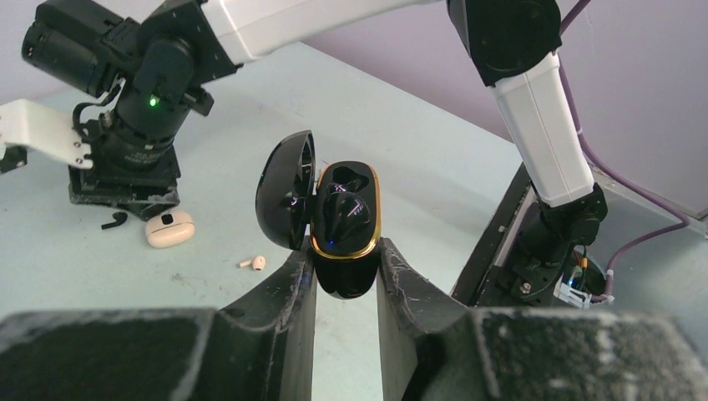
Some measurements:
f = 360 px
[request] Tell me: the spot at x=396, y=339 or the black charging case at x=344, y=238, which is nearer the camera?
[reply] spot at x=396, y=339
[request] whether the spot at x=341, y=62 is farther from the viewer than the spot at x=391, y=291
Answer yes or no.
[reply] Yes
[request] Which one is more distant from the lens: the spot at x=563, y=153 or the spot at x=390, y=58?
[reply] spot at x=390, y=58
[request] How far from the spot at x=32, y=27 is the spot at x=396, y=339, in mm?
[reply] 357
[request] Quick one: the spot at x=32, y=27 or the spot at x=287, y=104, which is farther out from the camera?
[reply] spot at x=287, y=104
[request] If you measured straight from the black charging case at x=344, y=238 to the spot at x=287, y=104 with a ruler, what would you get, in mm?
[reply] 620
